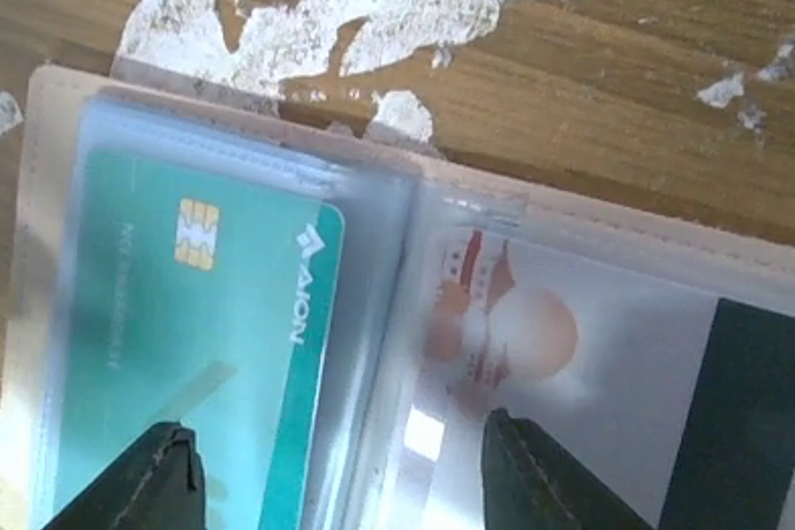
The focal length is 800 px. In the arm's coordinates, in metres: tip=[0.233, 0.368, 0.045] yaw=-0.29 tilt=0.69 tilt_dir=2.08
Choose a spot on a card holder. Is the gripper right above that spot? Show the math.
Card holder: pixel (613, 323)
Where the gripper would land: (432, 414)
Offset right in the picture ≈ 0.027 m
Offset up in the picture ≈ 0.015 m
Picture right, in the arm's axes = (cos(yaw), sin(yaw)) = (cos(-0.29), sin(-0.29)) = (0.958, -0.286)
Picture up, in the arm's axes = (-sin(yaw), cos(yaw)) = (0.286, 0.958)
Move = offset right · picture right + offset up · picture up = 0.027 · (0.958, -0.286) + 0.015 · (0.286, 0.958) = (0.030, 0.007) m
Goal = tip + move = (0.233, 0.368) + (0.030, 0.007) = (0.263, 0.375) m
Distance to move = √(0.030² + 0.007²) = 0.031 m
Lined up (within 0.02 m)? 0.031 ≥ 0.02, so no
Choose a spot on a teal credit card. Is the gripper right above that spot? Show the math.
Teal credit card: pixel (203, 287)
Where the gripper would land: (432, 414)
Offset right in the picture ≈ -0.038 m
Offset up in the picture ≈ 0.018 m
Picture right, in the arm's axes = (cos(yaw), sin(yaw)) = (cos(-0.29), sin(-0.29)) = (0.958, -0.286)
Picture up, in the arm's axes = (-sin(yaw), cos(yaw)) = (0.286, 0.958)
Move = offset right · picture right + offset up · picture up = -0.038 · (0.958, -0.286) + 0.018 · (0.286, 0.958) = (-0.031, 0.028) m
Goal = tip + move = (0.233, 0.368) + (-0.031, 0.028) = (0.202, 0.396) m
Distance to move = √((-0.031)² + 0.028²) = 0.042 m
Lined up (within 0.02 m)? 0.042 ≥ 0.02, so no
